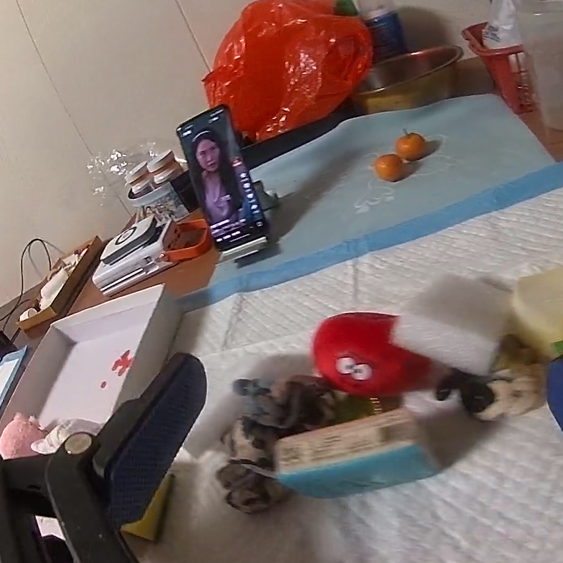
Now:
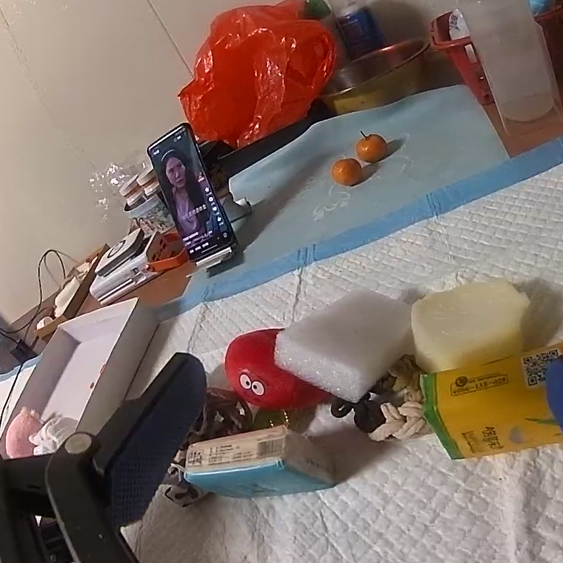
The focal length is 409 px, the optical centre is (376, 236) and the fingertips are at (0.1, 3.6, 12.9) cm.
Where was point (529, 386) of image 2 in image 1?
out of view
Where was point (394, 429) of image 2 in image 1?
[507, 406]
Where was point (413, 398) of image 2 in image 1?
[524, 373]
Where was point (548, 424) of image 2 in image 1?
out of view
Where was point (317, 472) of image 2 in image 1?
[430, 458]
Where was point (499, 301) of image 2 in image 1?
out of view
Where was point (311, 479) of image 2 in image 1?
[426, 465]
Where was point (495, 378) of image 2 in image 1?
out of view
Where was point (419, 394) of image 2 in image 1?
[529, 369]
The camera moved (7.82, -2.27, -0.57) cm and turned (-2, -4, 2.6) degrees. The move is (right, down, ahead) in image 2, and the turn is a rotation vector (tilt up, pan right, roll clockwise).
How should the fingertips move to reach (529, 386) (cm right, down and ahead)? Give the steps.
Same point in image 1: out of view, so can't triangulate
Depth by eye ≈ 15.0 cm
Right of the camera ≈ 6.2 cm
Down from the camera ≈ 6.1 cm
From the fingertips = (right, down, depth) − fingertips = (6.2, 6.1, 15.0) − (0.1, 3.6, 12.9) = (6.1, 2.5, 2.1) cm
Would the fingertips close on that exact spot? no
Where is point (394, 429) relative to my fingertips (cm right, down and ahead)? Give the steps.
Same point in image 1: (507, 406)
Lens distortion: too large to triangulate
Depth by eye ≈ 19.8 cm
Right of the camera ≈ 1.0 cm
Down from the camera ≈ 10.2 cm
From the fingertips = (right, down, depth) − fingertips = (1.0, 10.2, 19.8) − (0.1, 3.6, 12.9) = (0.9, 6.6, 6.9) cm
Would the fingertips close on that exact spot? no
